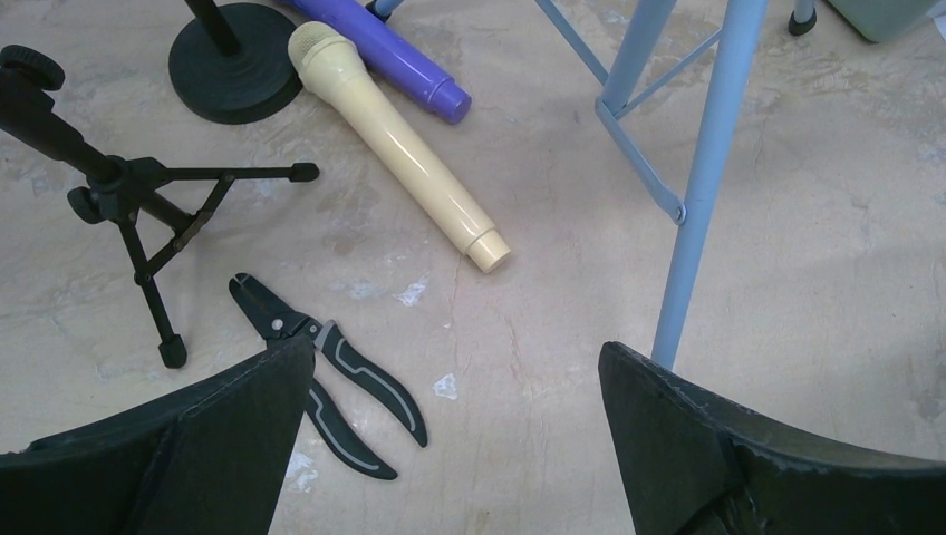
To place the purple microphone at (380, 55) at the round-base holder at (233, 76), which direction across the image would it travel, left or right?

Left.

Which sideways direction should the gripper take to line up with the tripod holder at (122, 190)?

Left.

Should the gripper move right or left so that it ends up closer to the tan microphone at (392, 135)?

Left.

